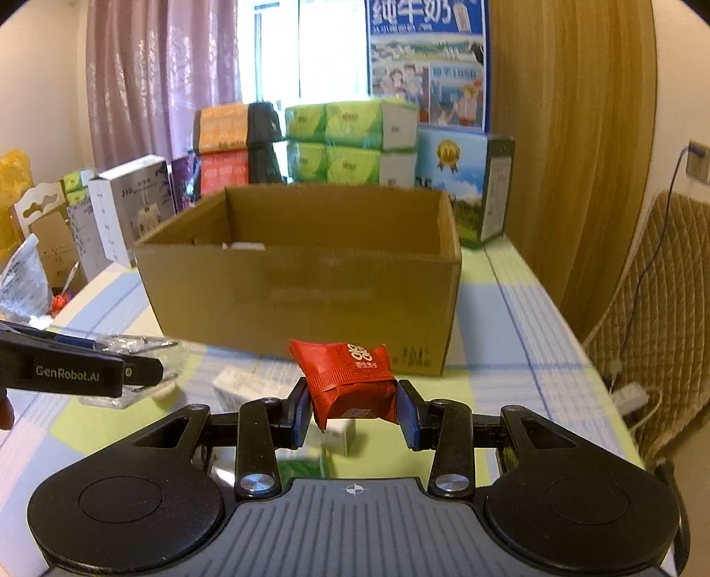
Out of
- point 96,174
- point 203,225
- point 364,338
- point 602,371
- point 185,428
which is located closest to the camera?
point 185,428

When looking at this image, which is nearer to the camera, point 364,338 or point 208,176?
point 364,338

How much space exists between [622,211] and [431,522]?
96.8 centimetres

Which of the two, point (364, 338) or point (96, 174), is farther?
point (96, 174)

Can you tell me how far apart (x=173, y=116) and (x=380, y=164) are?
1.312 m

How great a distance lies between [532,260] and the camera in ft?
2.451

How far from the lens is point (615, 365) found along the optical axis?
630 mm

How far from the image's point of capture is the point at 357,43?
121.9 centimetres

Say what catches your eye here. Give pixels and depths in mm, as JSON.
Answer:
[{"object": "red snack packet", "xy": [350, 381], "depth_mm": 114}, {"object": "cardboard box", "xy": [301, 288], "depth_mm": 286}, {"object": "milk carton case", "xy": [466, 191], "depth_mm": 513}]

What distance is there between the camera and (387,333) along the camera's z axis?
298mm

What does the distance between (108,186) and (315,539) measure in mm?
618

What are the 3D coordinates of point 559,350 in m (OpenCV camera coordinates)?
(0.246, 0.059, 0.341)

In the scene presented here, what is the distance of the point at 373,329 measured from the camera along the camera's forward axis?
29.7 cm

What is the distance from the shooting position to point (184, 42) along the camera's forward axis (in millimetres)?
1013

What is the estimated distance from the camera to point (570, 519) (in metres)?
0.039

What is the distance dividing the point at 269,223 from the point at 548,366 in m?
0.427

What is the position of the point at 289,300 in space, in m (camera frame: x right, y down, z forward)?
(-0.058, -0.001, 0.296)

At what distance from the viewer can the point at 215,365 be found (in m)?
0.335
